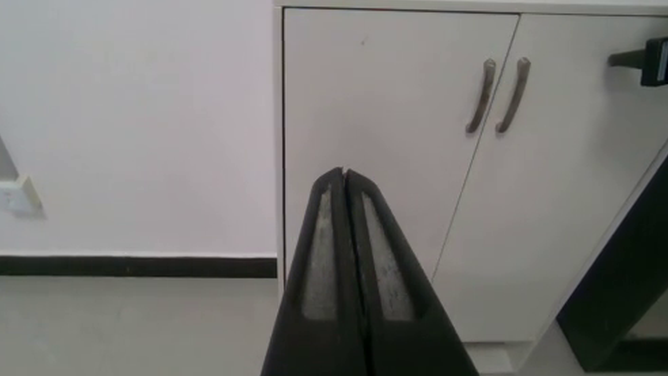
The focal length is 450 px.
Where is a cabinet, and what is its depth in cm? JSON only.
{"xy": [391, 116], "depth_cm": 51.8}
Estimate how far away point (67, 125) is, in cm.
84.2
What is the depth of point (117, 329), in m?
1.017
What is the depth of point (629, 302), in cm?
83.1
